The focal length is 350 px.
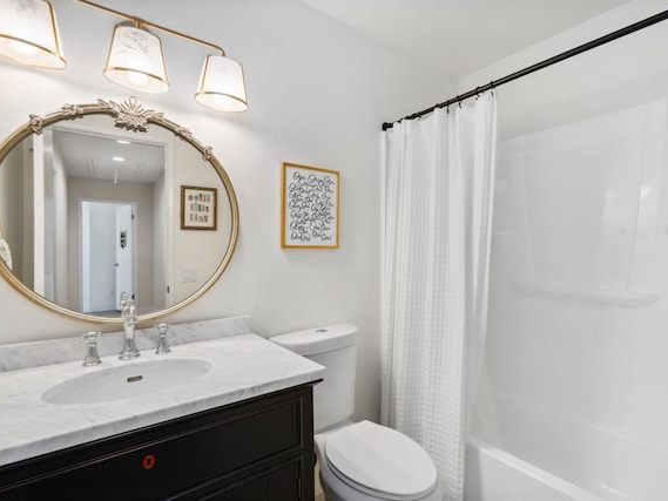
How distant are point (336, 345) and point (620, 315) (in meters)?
1.40

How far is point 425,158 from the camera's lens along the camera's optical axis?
5.99 ft

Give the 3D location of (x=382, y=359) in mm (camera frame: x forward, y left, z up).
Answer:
(2032, -280, -628)

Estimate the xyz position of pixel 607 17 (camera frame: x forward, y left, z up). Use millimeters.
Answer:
(1780, -1413, 1206)

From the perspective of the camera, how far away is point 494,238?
215 cm

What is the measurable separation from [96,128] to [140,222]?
357 mm

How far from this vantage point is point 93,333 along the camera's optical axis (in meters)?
1.20

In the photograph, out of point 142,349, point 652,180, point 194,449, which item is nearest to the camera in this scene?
point 194,449

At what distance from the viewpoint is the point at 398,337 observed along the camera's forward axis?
1.88 m

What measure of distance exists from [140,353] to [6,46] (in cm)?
104

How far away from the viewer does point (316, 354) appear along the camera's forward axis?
1575 mm

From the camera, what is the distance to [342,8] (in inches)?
69.8

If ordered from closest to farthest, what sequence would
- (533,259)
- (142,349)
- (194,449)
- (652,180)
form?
(194,449)
(142,349)
(652,180)
(533,259)

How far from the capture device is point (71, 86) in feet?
4.09

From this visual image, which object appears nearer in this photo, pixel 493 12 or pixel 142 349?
pixel 142 349

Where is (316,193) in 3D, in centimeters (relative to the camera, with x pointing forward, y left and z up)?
(180, 9, 29)

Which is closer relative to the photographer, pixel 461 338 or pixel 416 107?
pixel 461 338

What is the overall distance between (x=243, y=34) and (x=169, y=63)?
14.5 inches

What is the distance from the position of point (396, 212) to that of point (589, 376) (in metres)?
1.31

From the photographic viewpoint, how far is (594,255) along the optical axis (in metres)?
1.78

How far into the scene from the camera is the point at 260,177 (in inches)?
64.3

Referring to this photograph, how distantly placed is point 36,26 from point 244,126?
0.71m
